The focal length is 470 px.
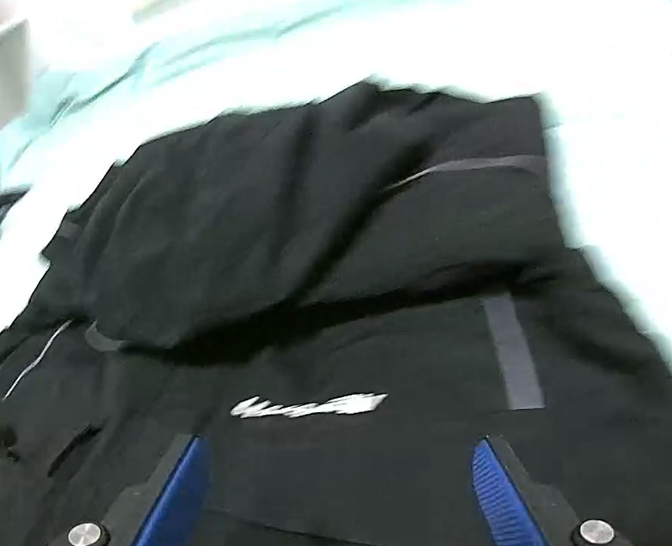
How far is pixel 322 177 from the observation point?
306 millimetres

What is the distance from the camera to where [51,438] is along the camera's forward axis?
0.834 feet

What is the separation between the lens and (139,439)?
236 millimetres

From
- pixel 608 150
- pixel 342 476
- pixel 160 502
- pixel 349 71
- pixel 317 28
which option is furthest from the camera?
pixel 317 28

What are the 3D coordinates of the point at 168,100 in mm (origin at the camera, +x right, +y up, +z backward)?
(-335, 351, -856)

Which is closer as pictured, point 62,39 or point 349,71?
point 349,71

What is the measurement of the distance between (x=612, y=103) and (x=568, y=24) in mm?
301

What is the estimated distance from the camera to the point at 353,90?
378 mm

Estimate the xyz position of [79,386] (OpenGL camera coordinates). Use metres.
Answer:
(-0.184, -0.077, -0.290)

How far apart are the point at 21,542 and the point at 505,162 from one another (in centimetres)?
39.0

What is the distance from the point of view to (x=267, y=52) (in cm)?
88.3

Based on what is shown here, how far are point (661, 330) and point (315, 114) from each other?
0.289 meters

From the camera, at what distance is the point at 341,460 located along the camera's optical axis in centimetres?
19.1

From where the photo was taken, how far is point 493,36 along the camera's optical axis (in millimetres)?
643

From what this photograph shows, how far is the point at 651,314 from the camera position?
0.756ft

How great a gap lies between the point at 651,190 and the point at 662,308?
0.131m

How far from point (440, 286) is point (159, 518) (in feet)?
0.652

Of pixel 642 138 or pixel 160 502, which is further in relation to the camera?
pixel 642 138

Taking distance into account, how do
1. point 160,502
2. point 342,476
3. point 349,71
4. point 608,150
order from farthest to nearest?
point 349,71
point 608,150
point 342,476
point 160,502

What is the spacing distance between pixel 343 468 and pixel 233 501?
0.174 feet

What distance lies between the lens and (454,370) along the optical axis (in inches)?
8.30

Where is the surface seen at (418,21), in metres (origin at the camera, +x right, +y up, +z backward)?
(0.147, 0.470, -0.770)

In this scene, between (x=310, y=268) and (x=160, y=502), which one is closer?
(x=160, y=502)
